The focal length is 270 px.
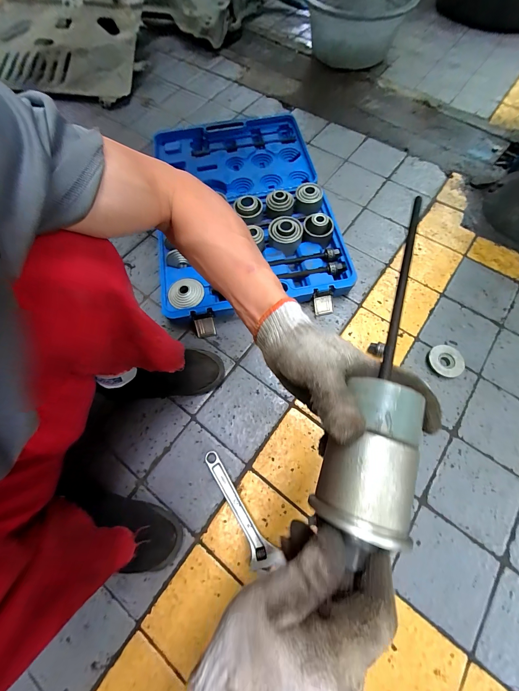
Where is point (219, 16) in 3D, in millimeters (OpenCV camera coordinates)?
(-167, -1402, 1082)

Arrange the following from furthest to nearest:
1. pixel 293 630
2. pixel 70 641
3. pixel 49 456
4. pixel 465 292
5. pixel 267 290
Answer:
1. pixel 465 292
2. pixel 70 641
3. pixel 49 456
4. pixel 267 290
5. pixel 293 630

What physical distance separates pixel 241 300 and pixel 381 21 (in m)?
1.29

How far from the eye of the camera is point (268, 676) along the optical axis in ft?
0.53

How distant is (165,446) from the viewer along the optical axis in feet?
1.93

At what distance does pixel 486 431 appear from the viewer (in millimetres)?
558

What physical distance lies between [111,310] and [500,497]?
737 millimetres

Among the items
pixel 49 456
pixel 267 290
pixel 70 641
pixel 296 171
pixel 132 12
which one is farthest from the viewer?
pixel 132 12

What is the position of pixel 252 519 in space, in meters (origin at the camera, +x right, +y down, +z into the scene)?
(-0.012, 0.328, 0.529)

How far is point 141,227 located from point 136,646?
26.11 inches

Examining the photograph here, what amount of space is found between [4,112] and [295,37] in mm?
1566

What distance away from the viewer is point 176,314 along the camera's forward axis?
63.4 cm

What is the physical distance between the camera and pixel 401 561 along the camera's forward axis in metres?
0.50

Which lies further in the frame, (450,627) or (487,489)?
(487,489)

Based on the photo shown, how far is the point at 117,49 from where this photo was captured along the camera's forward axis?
101.0 cm

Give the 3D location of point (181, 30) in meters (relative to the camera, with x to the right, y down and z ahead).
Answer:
(-0.333, -1.355, 1.102)

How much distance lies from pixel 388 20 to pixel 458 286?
101.3cm

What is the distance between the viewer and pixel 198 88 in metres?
1.02

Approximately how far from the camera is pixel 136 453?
23.02 inches

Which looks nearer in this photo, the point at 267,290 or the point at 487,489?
the point at 267,290

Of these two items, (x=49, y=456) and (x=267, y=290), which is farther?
(x=49, y=456)

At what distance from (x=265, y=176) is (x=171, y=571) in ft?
3.29

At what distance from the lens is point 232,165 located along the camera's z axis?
84.8 cm
